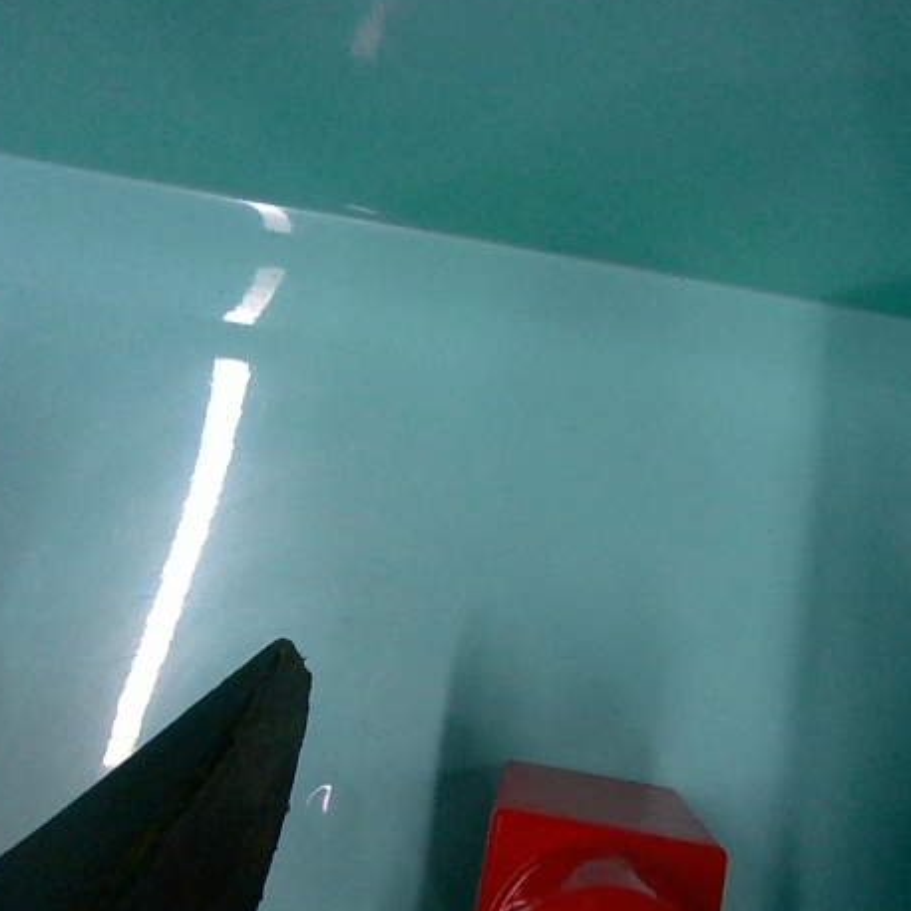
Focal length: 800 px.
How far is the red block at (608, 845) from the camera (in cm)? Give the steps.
Physical size ≈ 2.9 cm
Opposite edges: (486, 845), (719, 845)
Size in the image = 719 − 486 = 233 px
Distance = focal length × physical size / size in the image = 800 × 2.9 / 233 = 10.0 cm
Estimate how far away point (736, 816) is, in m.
0.135
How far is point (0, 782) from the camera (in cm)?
13.4
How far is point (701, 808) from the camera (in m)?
0.135
